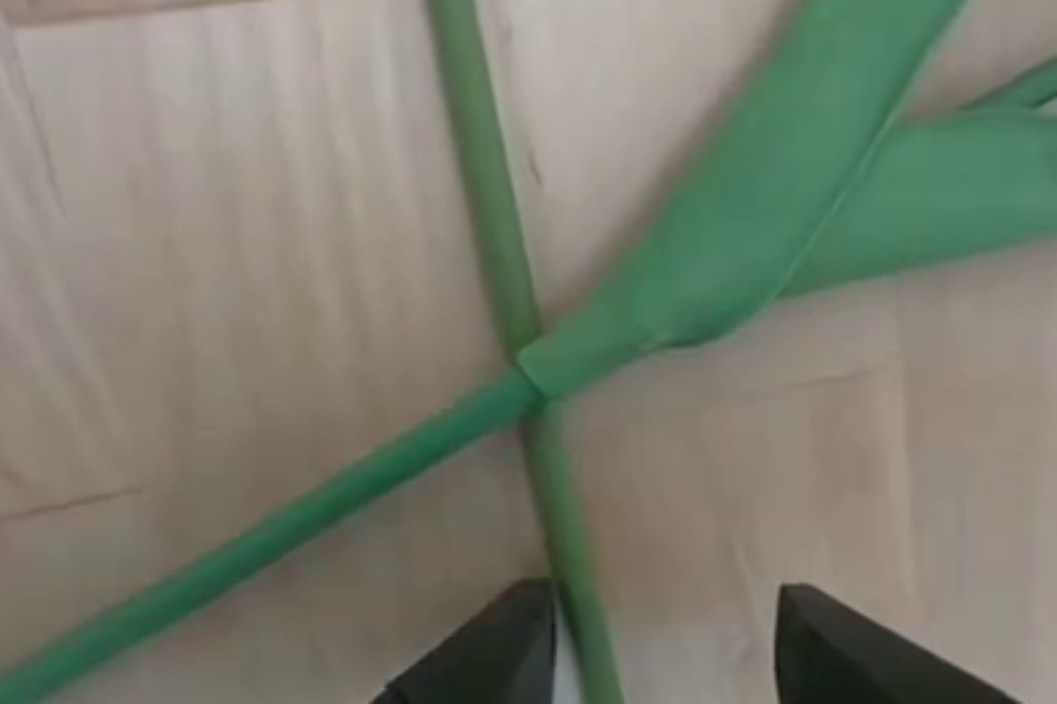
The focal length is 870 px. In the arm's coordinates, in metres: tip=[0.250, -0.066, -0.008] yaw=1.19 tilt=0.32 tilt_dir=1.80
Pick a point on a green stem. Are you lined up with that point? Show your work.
Green stem: pixel (466, 81)
Going straight down, the gripper lands at: (665, 606)
Gap right in the image ≈ -0.025 m
Gap up in the image ≈ 0.061 m
Image right, in the arm's axes = (cos(yaw), sin(yaw)) = (cos(1.19), sin(1.19)) = (0.372, 0.928)
Image up, in the arm's axes = (-sin(yaw), cos(yaw)) = (-0.928, 0.372)
Move = gap right × image right + gap up × image up = -0.025 × (0.372, 0.928) + 0.061 × (-0.928, 0.372) = (-0.066, -0.001) m
Goal = tip + move = (0.250, -0.066) + (-0.066, -0.001) = (0.184, -0.067) m
Length of the move = √((-0.066)² + (-0.001)²) = 0.066 m
Lined up (within 0.02 m)? 0.066 ≥ 0.02, so no
